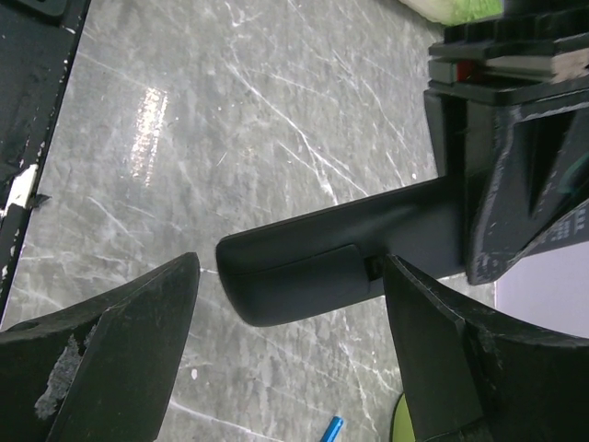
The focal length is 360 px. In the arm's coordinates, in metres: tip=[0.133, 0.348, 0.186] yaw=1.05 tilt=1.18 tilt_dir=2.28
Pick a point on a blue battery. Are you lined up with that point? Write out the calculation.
Blue battery: pixel (336, 424)
Where the gripper would land, going straight down: (288, 263)
Offset right in the image ≈ 0.198 m
Offset up in the image ≈ -0.153 m
Image right, in the arm's axes = (cos(yaw), sin(yaw)) = (cos(1.05), sin(1.05)) = (0.498, 0.867)
Image up, in the arm's axes = (-sin(yaw), cos(yaw)) = (-0.867, 0.498)
Move = offset right * image right + offset up * image up = 0.198 * (0.498, 0.867) + (-0.153) * (-0.867, 0.498) = (0.231, 0.095) m
Goal = tip + move = (0.133, 0.348) + (0.231, 0.095) = (0.364, 0.443) m
Length of the move = sqrt(0.231^2 + 0.095^2) = 0.250 m
Lined up (within 0.02 m)? 0.250 >= 0.02, so no
